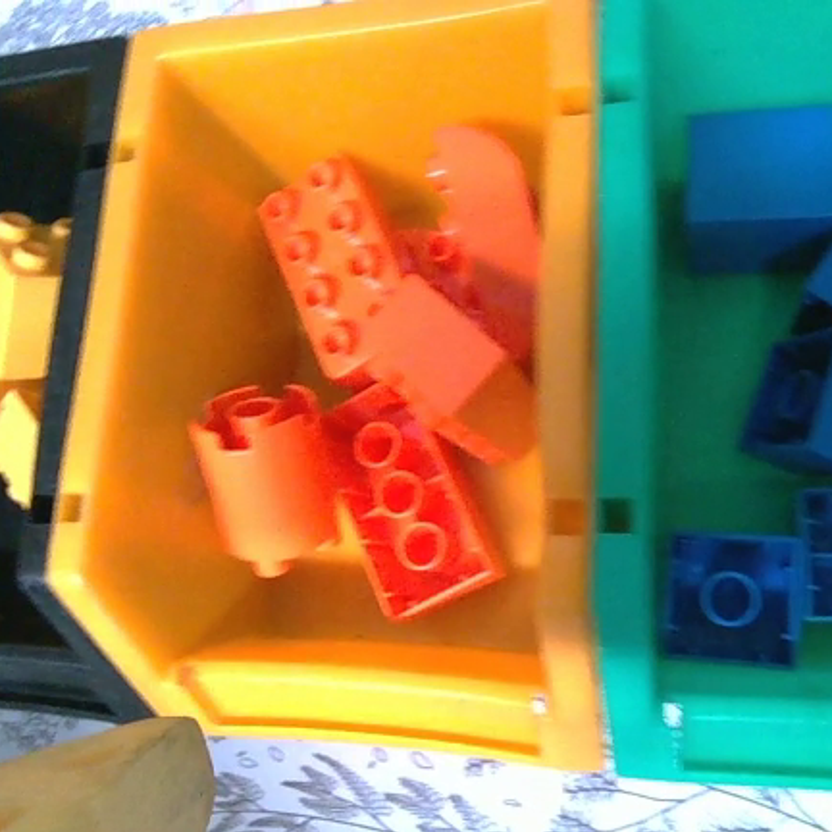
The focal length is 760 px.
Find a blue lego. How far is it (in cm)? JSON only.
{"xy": [767, 193], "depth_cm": 18.6}
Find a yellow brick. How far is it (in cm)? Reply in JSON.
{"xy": [14, 268], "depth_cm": 21.8}
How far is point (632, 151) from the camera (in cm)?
15.1
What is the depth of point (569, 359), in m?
0.148
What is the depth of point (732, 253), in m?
0.204
